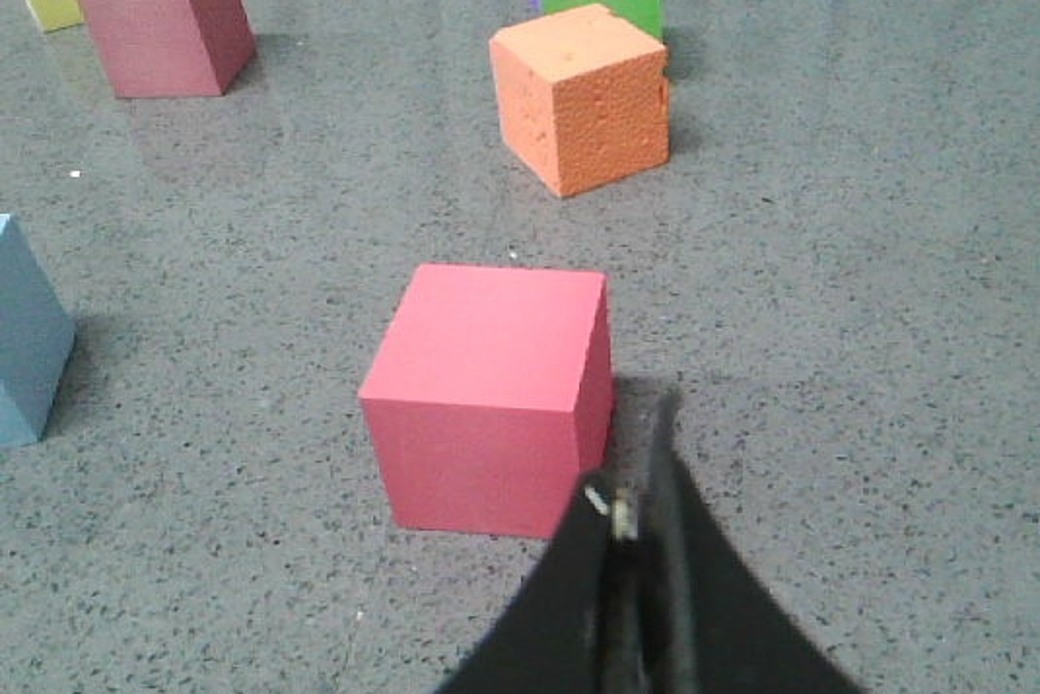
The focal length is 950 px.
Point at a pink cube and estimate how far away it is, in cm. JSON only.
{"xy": [486, 397], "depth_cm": 26.5}
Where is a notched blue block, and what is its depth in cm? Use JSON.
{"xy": [35, 329], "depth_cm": 35.2}
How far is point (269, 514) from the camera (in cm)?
31.2
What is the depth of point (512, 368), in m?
0.273
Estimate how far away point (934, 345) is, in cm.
36.0
